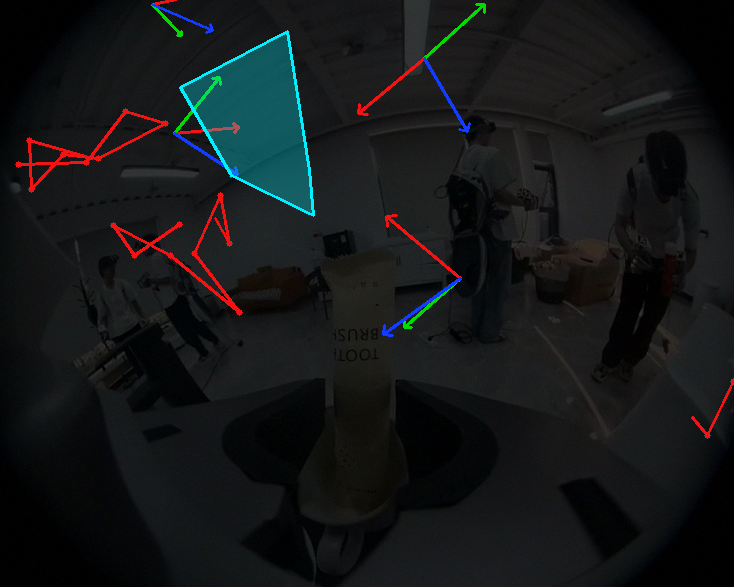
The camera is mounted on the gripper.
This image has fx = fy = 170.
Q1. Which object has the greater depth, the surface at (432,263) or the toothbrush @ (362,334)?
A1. surface at (432,263)

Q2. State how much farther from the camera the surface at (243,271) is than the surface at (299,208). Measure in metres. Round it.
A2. 0.5

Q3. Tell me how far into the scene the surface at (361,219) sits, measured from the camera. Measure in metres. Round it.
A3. 2.6

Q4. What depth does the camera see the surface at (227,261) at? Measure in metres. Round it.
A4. 3.2

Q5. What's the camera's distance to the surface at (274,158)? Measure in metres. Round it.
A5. 2.4

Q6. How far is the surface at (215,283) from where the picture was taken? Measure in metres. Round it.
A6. 3.4

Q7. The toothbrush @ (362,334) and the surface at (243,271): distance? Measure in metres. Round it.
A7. 4.0

